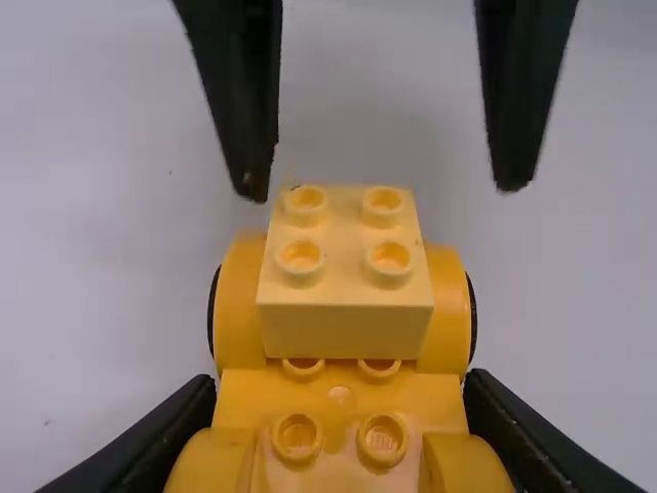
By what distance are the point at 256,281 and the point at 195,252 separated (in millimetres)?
55

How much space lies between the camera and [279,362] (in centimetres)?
8.3

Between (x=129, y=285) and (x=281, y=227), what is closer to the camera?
(x=281, y=227)

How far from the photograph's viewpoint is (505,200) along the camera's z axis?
150 millimetres

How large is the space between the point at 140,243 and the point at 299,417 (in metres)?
0.091

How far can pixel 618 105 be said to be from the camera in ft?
0.633

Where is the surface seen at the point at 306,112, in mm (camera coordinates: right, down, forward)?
(-14, -63, 183)

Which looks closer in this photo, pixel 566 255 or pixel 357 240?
pixel 357 240

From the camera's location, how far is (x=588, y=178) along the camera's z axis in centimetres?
15.9

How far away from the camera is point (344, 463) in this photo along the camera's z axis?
0.229 ft

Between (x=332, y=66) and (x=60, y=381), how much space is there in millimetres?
183

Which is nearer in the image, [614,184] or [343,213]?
[343,213]

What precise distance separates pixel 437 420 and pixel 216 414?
42 millimetres

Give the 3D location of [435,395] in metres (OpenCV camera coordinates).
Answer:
(0.020, 0.030, 0.082)

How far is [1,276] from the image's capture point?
0.124 meters

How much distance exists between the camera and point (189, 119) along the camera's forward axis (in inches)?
7.01

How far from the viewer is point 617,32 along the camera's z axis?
9.56 inches

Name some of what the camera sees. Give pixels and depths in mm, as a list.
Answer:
- yellow wheeled chassis (339, 397): 78 mm
